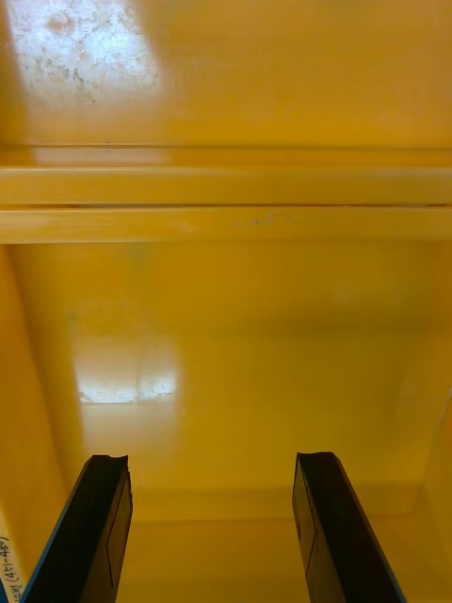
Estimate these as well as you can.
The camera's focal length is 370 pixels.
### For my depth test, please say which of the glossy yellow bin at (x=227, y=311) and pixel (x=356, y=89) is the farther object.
The glossy yellow bin at (x=227, y=311)

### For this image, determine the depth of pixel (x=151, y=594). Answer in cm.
28.2cm

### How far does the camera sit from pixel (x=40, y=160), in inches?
7.2in

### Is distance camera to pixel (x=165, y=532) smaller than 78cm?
Yes

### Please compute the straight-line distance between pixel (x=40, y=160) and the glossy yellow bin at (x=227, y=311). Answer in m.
0.136m

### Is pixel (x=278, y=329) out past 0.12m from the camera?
Yes

